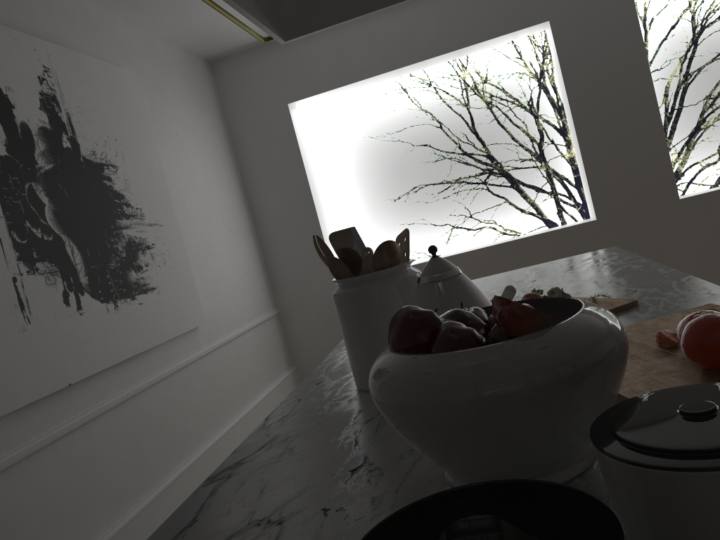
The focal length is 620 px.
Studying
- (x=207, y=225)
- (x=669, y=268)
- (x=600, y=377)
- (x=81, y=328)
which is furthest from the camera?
(x=207, y=225)

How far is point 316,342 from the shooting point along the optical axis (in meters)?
4.36

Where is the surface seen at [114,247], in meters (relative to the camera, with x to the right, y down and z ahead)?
(-1.03, -0.09, 2.61)

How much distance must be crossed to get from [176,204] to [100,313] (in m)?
1.03

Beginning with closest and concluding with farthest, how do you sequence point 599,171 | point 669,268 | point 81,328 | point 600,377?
point 600,377
point 669,268
point 81,328
point 599,171

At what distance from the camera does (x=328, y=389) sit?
4.02 feet

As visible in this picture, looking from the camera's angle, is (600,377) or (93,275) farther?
(93,275)

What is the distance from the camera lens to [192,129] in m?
3.73

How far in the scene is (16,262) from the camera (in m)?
2.06

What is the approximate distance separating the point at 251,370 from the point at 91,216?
152cm

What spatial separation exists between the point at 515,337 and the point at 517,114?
3.98m

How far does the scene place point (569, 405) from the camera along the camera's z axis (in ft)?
1.80

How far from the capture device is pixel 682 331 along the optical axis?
75 centimetres

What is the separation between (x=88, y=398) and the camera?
2.30 metres

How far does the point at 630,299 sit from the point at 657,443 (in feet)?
2.94

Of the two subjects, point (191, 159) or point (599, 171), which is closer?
point (191, 159)

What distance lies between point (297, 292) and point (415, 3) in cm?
204

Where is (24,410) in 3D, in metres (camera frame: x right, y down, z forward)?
(-1.07, 0.45, 2.00)

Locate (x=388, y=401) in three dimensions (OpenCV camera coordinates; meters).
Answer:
(0.03, 0.13, 0.61)

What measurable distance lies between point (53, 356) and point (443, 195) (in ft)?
9.78

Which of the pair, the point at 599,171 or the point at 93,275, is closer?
the point at 93,275

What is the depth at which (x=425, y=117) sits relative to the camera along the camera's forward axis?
443 centimetres

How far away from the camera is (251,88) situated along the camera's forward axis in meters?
4.24
